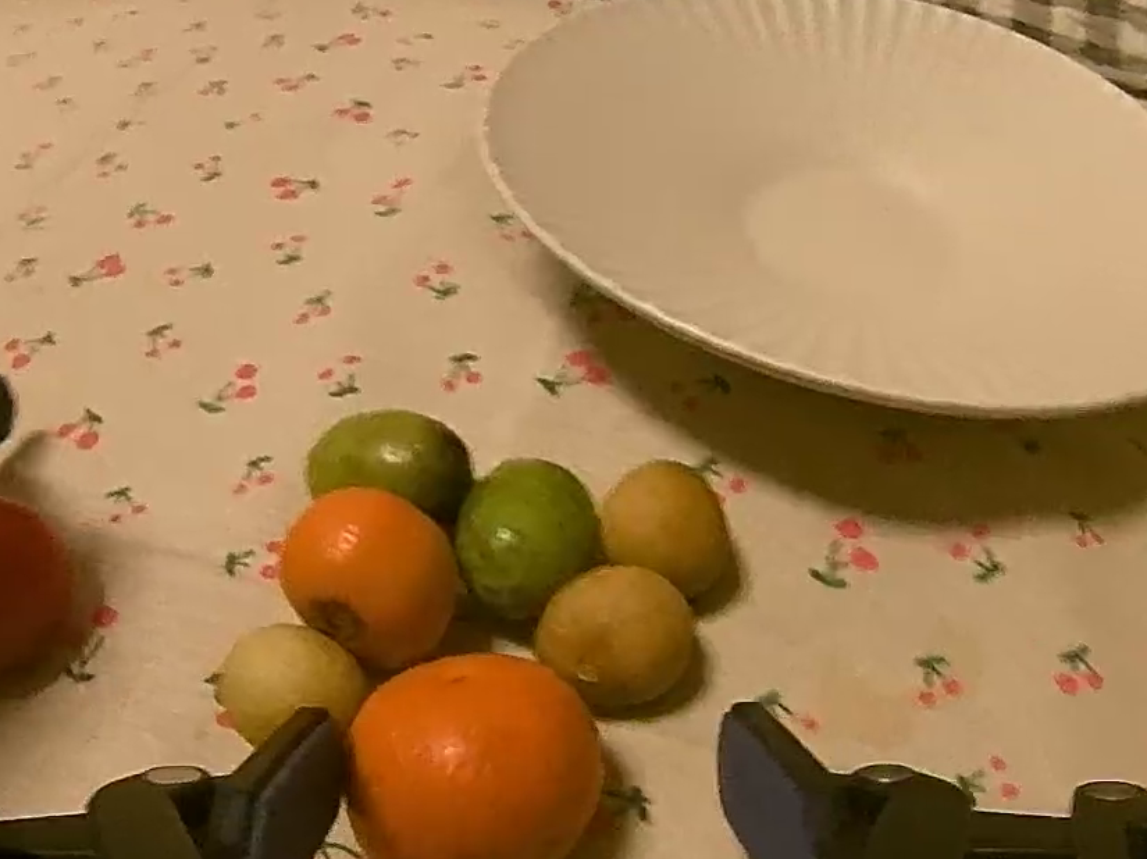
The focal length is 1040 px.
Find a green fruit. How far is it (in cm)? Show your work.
Location: (530, 537)
Edge pixels: (466, 582), (582, 483)
Apparent span = √((582 - 466)² + (582 - 483)²) = 153 px
True span ≈ 3.0 cm
Depth = focal length · true span / apparent span = 1040 · 3.0 / 153 = 20.4 cm
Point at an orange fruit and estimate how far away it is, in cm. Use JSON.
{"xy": [476, 763], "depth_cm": 15.1}
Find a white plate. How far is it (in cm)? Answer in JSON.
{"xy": [884, 198], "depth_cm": 29.9}
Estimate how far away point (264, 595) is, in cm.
20.8
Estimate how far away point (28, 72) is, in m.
0.390
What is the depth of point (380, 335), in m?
0.259
